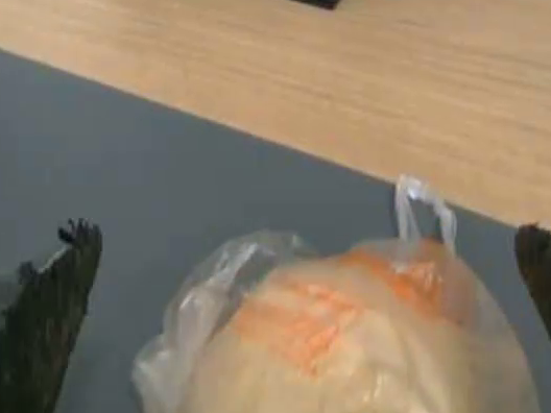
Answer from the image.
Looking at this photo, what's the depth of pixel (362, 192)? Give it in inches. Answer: Depth: 8.3 inches.
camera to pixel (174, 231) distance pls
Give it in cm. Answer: That's 19.2 centimeters.
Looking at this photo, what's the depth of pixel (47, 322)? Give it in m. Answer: About 0.100 meters.
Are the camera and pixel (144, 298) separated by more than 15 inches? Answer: No
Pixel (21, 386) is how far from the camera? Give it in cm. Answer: Approximately 9.0 centimeters.
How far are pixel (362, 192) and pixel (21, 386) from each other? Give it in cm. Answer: ~14.9 centimeters
